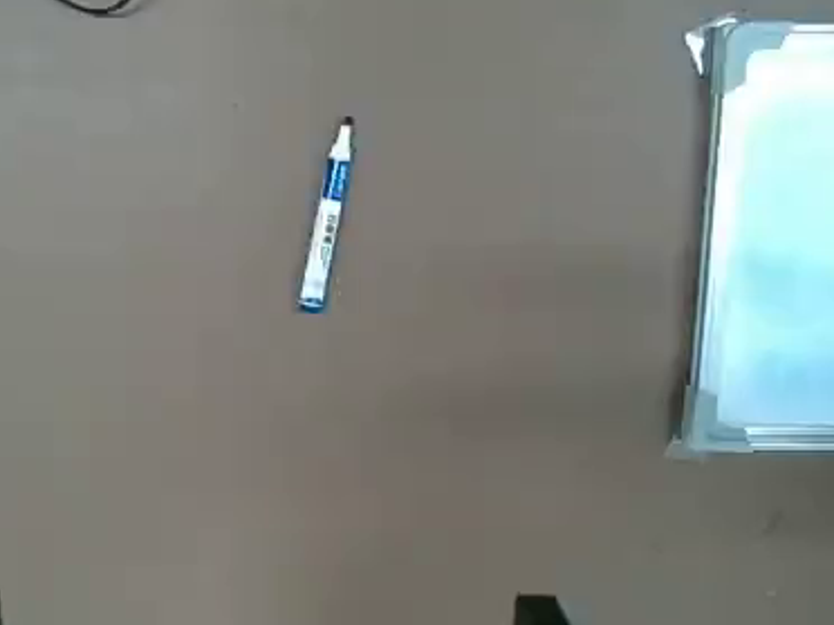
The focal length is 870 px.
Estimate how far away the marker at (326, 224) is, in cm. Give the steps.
Real span ≈ 13.6 cm
Edges: (310, 312), (346, 118)
Span in pixels = √((346 − 310)² + (312 − 118)²) = 197 px
Depth = focal length × real span ÷ span in pixels = 870 × 13.6 ÷ 197 = 60.1 cm
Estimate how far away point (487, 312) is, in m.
0.621
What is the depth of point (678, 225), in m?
0.608
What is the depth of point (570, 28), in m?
0.586
